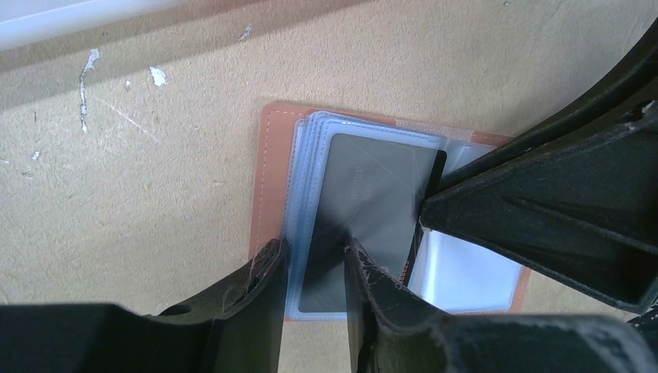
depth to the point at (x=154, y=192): 5.4 inches.
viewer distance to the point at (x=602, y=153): 4.3 inches.
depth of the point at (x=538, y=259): 5.0 inches.
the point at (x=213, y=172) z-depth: 5.5 inches.
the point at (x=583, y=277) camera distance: 4.7 inches.
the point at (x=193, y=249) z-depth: 5.8 inches.
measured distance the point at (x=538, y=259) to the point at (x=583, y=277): 0.6 inches.
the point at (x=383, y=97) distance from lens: 5.8 inches.
